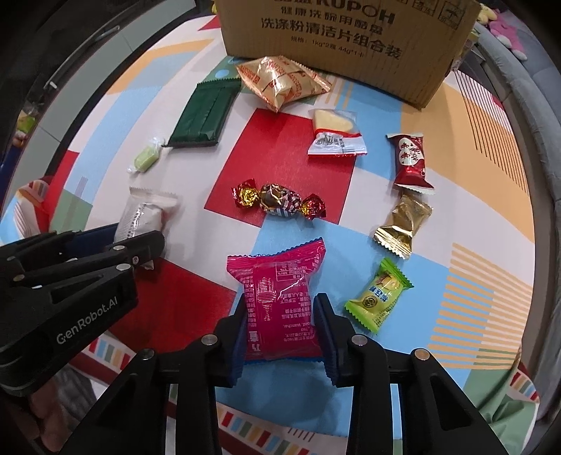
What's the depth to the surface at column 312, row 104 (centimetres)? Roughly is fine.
17 centimetres
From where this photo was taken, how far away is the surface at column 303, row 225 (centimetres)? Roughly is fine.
15 centimetres
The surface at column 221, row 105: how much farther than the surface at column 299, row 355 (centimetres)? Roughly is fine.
7 centimetres
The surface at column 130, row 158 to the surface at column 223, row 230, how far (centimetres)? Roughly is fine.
14 centimetres
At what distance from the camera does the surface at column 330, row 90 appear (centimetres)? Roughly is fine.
17 centimetres
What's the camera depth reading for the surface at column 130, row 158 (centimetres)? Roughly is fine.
17 centimetres
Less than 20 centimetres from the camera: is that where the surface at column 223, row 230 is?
Yes
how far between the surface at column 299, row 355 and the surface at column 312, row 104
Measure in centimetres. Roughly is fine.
20 centimetres
